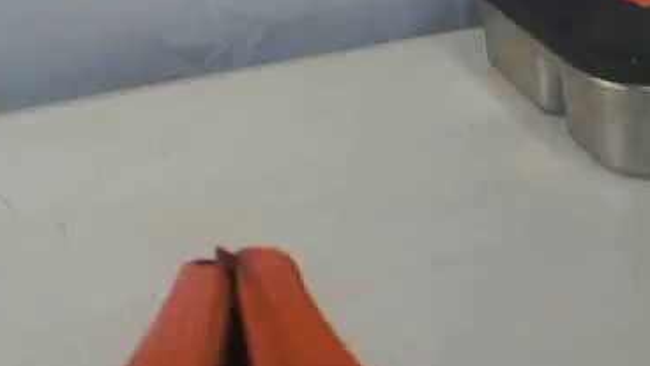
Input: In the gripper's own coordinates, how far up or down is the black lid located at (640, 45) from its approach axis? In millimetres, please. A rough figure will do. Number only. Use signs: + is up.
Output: -77
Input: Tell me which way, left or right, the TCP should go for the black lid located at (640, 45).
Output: right
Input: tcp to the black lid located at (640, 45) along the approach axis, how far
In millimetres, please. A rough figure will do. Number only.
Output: 368
